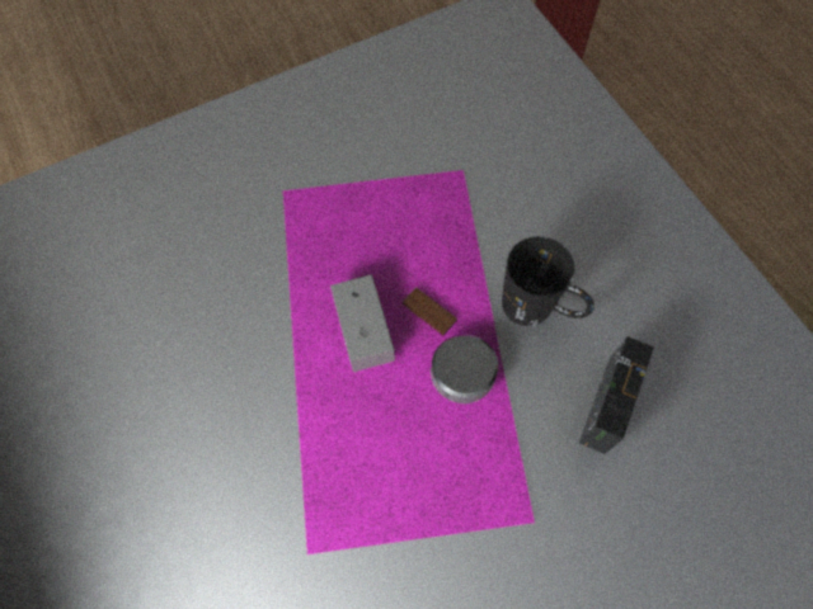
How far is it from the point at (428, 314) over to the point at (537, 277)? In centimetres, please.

15.9 cm

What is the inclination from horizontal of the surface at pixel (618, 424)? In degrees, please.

0°

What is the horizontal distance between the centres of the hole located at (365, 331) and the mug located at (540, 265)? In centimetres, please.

22.6 cm

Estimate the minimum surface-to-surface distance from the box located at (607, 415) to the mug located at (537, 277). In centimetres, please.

5.2 cm

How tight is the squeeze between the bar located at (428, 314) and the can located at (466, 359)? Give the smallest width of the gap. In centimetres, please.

1.5 cm

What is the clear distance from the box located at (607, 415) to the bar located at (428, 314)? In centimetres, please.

20.4 cm

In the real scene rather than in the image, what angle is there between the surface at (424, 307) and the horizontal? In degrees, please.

1°

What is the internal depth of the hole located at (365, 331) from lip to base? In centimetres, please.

0.4 cm

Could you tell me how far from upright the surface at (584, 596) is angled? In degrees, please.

90°

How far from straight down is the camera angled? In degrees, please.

24°

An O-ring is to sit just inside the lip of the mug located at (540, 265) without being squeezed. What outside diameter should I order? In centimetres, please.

8.1 cm

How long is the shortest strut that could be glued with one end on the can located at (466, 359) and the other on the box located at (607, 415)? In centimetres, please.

12.5 cm

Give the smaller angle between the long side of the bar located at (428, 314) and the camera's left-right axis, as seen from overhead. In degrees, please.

41°

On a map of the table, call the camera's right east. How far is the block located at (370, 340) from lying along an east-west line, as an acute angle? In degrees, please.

74°

